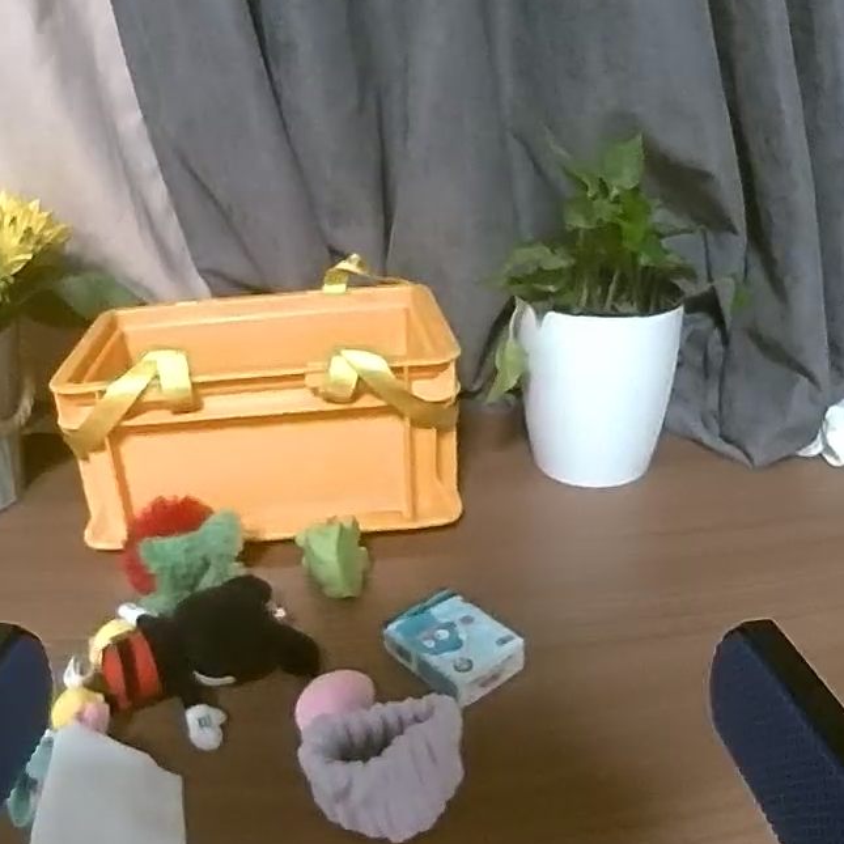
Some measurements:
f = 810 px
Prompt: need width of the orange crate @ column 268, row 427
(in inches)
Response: Just about 11.0 inches.

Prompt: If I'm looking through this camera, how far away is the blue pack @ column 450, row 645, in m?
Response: The blue pack @ column 450, row 645 sits about 0.447 meters away.

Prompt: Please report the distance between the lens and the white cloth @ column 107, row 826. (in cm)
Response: I'd say 33.4 centimeters.

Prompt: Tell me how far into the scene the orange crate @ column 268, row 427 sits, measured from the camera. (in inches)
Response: Looks like 22.1 inches.

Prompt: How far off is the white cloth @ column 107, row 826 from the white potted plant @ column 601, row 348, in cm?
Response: Approximately 45.9 centimeters.

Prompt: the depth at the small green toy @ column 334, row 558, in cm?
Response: I'd estimate 51.3 centimeters.

